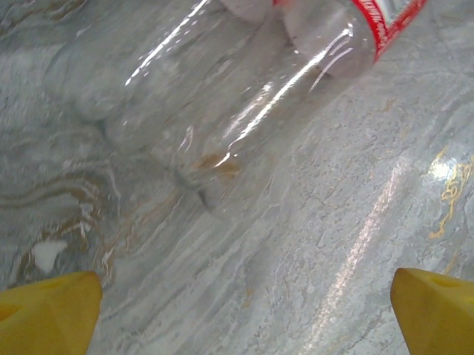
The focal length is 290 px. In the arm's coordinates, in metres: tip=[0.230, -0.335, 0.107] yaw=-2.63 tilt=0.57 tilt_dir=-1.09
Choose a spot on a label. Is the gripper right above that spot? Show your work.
Label: at (389, 16)
Spot straight below the gripper: (242, 252)
Gap right in the picture ≈ 0.072 m
Gap up in the picture ≈ 0.119 m
Picture right, in the arm's axes = (cos(yaw), sin(yaw)) = (cos(-2.63), sin(-2.63)) = (-0.872, -0.490)
Picture up, in the arm's axes = (-sin(yaw), cos(yaw)) = (0.490, -0.872)
Move = gap right × picture right + gap up × picture up = 0.072 × (-0.872, -0.490) + 0.119 × (0.490, -0.872) = (-0.004, -0.139) m
Target = tip + move = (0.230, -0.335) + (-0.004, -0.139) = (0.226, -0.474) m
Length of the move = √((-0.004)² + (-0.139)²) = 0.139 m
Lined up (within 0.02 m)? 0.139 ≥ 0.02, so no
